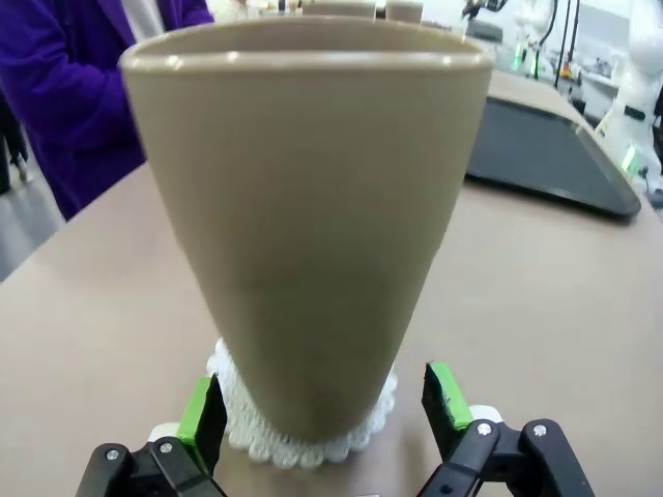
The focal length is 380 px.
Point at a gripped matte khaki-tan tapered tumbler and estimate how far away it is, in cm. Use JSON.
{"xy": [307, 140], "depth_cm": 5.6}
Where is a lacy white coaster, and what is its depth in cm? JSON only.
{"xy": [250, 434], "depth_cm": 16.0}
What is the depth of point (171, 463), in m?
0.081
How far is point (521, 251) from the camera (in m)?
0.268
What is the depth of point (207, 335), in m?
0.204
